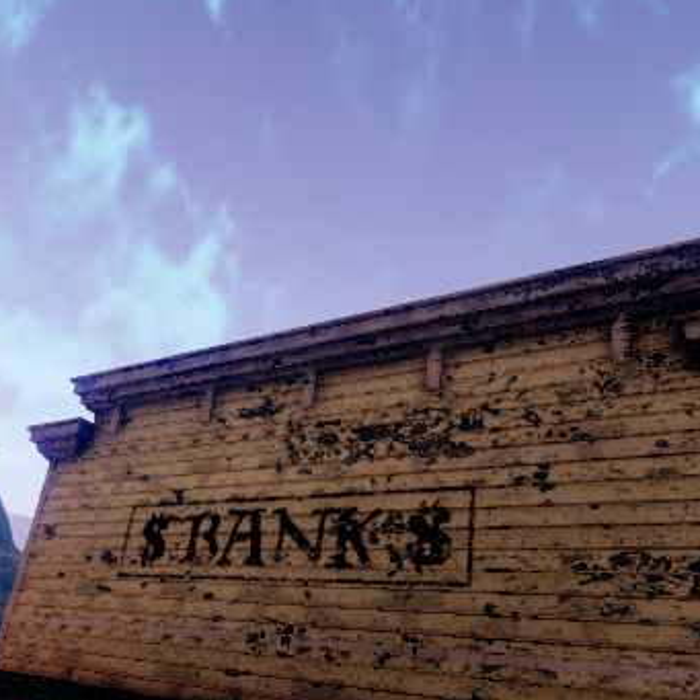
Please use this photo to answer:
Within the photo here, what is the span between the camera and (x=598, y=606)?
5.75 m

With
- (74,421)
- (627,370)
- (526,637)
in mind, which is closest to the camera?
(526,637)

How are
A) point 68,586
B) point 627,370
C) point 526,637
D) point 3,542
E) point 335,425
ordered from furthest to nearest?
point 3,542
point 68,586
point 335,425
point 627,370
point 526,637

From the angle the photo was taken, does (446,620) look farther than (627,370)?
No

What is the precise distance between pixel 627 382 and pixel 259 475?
14.1 ft

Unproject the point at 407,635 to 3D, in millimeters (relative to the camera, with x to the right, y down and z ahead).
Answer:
(566, 2855, 6332)

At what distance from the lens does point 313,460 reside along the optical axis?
794 cm

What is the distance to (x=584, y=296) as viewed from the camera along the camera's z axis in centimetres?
718

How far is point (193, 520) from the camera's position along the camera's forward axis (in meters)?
8.36

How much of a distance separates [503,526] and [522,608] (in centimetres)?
81

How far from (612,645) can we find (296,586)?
10.7 ft

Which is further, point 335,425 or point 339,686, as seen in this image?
point 335,425

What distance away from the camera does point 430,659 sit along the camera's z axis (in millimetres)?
6102

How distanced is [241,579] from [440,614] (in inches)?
99.1

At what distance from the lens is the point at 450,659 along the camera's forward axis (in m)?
6.01

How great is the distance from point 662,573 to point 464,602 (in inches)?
67.1

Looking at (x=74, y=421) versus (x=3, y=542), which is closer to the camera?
(x=74, y=421)

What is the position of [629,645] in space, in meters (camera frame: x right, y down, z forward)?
(2.31, 2.48, 5.49)

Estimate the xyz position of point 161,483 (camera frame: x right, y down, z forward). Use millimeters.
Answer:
(-2710, 1910, 8973)

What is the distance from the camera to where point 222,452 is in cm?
870

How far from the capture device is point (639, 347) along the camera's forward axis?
22.4ft

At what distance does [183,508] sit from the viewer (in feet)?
28.0

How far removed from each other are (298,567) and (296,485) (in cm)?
104
